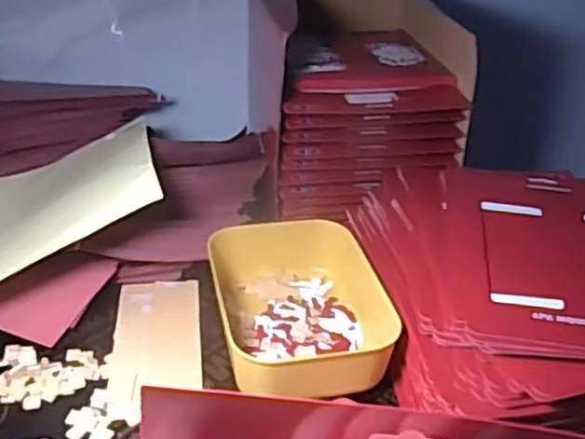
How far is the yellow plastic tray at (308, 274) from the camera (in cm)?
60.9
